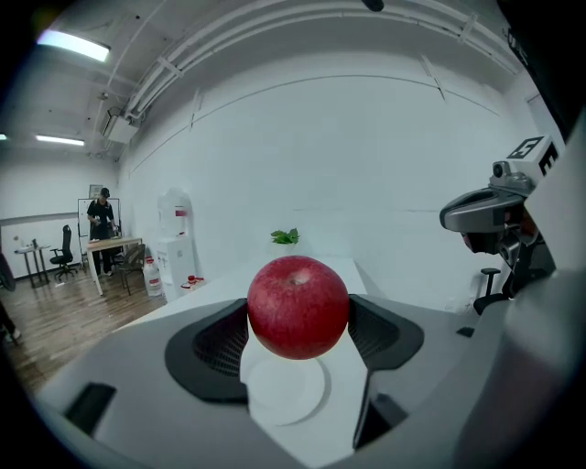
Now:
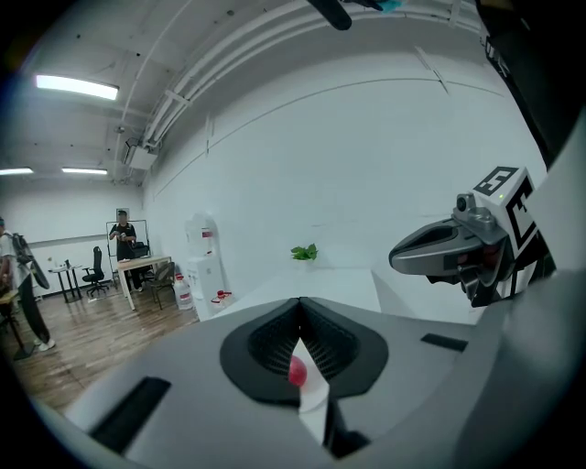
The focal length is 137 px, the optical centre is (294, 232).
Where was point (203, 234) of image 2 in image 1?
[176, 213]
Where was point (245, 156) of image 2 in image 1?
[231, 131]
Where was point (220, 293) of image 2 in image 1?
[191, 278]
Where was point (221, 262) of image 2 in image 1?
[194, 245]
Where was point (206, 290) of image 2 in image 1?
[176, 275]
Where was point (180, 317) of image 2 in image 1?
[149, 303]
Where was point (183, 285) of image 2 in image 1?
[153, 269]
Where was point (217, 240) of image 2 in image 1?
[191, 220]
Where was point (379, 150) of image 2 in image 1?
[371, 141]
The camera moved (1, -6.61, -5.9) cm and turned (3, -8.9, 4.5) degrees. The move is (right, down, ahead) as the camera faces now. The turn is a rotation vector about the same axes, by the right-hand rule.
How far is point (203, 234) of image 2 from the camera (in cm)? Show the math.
Match in image 1: (176, 213)
Lens distortion: too large to triangulate
Depth ~ 134.0 cm
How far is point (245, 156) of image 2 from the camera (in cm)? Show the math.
Match in image 1: (231, 131)
Lens distortion: too large to triangulate
Depth ~ 120.8 cm
